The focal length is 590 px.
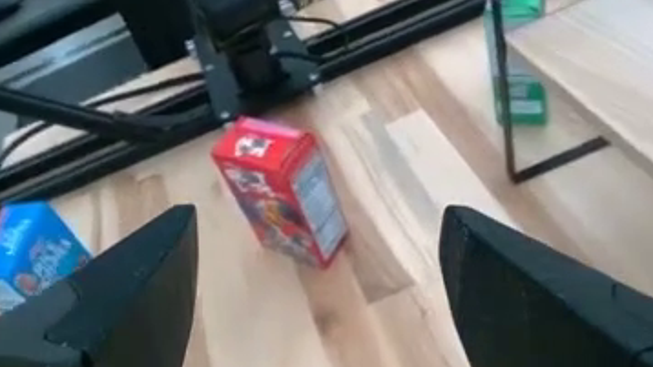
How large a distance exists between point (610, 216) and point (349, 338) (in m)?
0.221

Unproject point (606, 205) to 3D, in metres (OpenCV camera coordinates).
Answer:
(0.216, 0.016, 0.483)

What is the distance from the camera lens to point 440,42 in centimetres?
68.3

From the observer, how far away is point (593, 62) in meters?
0.376

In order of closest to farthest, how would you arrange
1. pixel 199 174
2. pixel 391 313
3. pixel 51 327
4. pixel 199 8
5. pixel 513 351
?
1. pixel 51 327
2. pixel 513 351
3. pixel 391 313
4. pixel 199 8
5. pixel 199 174

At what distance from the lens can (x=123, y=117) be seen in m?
0.647

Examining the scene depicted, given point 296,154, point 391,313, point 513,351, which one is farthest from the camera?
point 391,313

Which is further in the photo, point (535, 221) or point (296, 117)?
point (296, 117)

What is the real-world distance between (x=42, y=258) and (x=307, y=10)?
0.493m

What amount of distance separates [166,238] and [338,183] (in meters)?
0.486

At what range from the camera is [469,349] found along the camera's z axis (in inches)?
3.92

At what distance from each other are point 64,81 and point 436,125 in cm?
202.3

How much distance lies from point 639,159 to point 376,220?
0.791 feet

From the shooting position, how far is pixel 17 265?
17.07 inches

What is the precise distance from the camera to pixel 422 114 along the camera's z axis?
23.96 inches

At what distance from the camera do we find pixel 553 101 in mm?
571

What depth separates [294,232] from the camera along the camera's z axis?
48.7 centimetres

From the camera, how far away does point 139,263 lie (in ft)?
0.255

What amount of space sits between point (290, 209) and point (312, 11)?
41.8 centimetres

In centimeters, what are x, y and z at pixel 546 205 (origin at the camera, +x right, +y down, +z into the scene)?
(17.5, 1.6, 49.7)

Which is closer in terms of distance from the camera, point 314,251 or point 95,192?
point 314,251

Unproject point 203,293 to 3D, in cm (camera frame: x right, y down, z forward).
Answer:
(-11.0, 9.6, 52.1)

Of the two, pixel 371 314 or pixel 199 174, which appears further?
pixel 199 174
